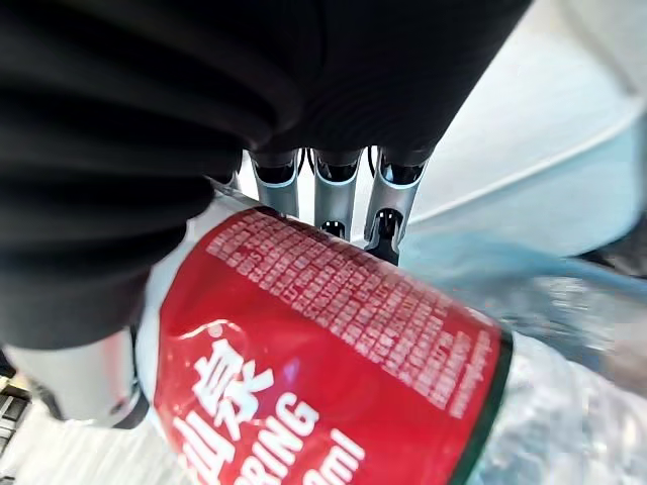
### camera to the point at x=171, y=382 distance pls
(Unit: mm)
70mm

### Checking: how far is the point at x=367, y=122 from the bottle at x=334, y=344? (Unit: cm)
4.8cm

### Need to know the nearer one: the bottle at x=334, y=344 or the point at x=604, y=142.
the bottle at x=334, y=344

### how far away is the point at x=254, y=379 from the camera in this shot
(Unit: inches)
2.6in

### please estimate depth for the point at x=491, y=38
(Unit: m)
0.053m

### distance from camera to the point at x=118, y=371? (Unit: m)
0.071m

